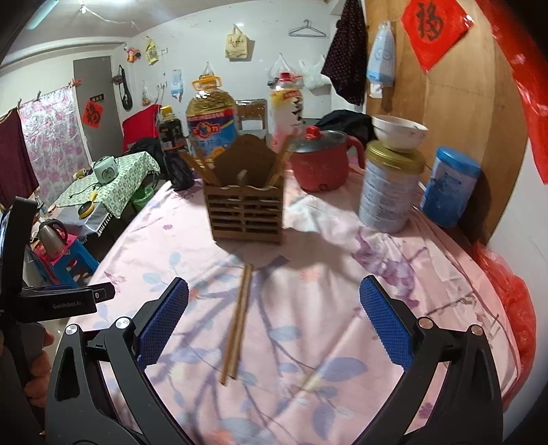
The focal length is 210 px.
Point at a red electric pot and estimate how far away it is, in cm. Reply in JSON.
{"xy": [322, 164], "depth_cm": 48.2}
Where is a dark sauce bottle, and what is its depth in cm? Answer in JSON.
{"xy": [172, 147], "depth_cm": 53.6}
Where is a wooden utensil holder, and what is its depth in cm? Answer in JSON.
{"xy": [245, 213], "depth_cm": 38.5}
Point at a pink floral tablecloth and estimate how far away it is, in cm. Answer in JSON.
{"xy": [342, 291], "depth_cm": 31.5}
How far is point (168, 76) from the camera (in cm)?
204.7
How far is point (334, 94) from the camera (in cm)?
206.4
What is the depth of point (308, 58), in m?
1.91
